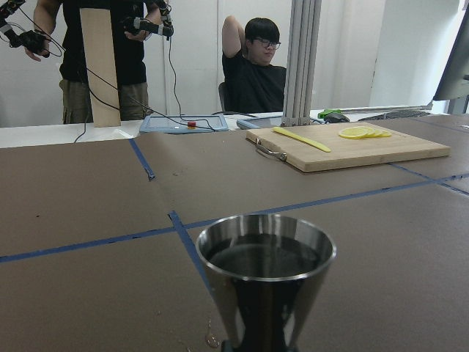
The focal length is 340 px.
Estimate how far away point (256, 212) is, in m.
0.413
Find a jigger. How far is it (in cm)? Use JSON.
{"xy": [266, 262], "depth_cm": 16.6}
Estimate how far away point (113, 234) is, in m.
0.360
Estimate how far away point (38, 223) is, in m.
0.378
